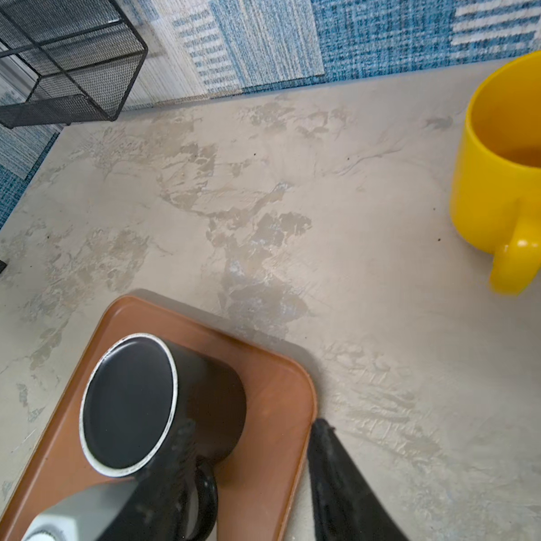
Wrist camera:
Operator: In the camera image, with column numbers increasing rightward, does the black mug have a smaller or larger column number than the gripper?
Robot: smaller
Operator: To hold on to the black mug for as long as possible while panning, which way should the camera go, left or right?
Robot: left
